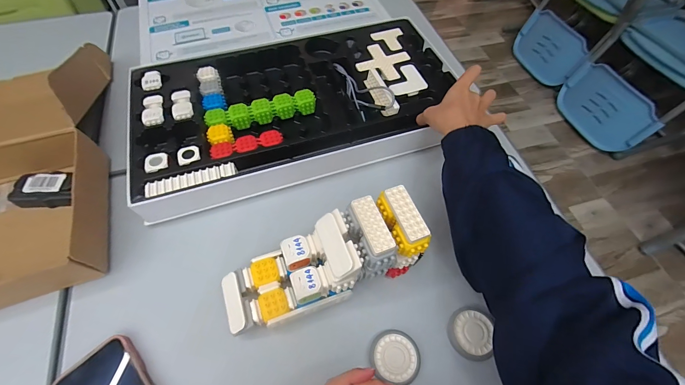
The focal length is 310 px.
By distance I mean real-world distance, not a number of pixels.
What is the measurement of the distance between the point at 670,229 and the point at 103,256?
5.568 ft

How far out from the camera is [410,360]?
356 mm

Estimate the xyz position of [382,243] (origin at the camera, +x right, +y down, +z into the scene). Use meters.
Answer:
(0.040, 0.051, 0.308)

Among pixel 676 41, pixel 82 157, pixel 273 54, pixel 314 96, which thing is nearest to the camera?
pixel 82 157

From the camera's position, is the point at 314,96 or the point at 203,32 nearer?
the point at 314,96

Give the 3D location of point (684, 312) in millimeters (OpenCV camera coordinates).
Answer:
(1133, 397, 1017)

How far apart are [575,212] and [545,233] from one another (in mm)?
1174

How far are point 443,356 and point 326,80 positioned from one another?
0.49 m

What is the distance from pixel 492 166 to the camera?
33.5 centimetres

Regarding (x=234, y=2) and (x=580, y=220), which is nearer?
(x=234, y=2)

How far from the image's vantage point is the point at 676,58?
1105mm

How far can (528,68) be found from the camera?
155.1cm

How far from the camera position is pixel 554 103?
4.774 ft

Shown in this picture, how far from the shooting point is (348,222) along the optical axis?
33.5 centimetres

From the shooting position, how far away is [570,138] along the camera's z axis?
4.372 feet

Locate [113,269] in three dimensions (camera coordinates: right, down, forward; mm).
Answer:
(-309, 104, 414)

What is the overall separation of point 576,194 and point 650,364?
50.13 inches

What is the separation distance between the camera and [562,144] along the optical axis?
134.6 centimetres

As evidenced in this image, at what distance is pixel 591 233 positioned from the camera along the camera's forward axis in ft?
3.91

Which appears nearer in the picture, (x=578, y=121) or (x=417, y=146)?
(x=417, y=146)

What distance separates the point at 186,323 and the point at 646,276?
1465 millimetres

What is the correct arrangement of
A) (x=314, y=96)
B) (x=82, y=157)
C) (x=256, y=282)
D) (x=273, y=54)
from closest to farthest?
(x=256, y=282) → (x=82, y=157) → (x=314, y=96) → (x=273, y=54)

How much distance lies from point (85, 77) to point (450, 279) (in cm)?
63.8
